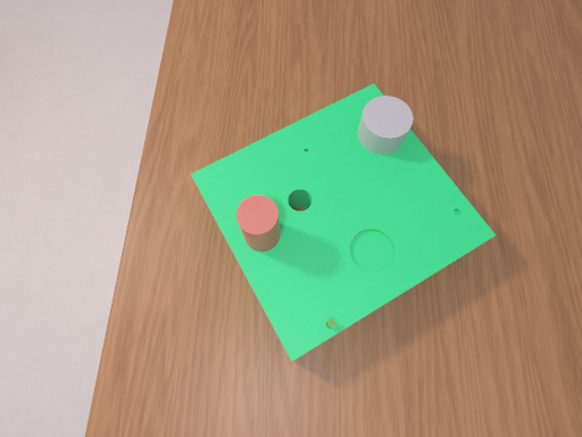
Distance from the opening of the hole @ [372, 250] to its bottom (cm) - 0.4 centimetres
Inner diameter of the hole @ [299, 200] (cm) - 2.3 centimetres
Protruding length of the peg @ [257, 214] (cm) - 5.3 centimetres
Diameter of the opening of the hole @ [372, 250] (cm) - 4.1 centimetres
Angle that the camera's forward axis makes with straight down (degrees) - 20 degrees
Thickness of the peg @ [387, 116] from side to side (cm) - 4.8 centimetres
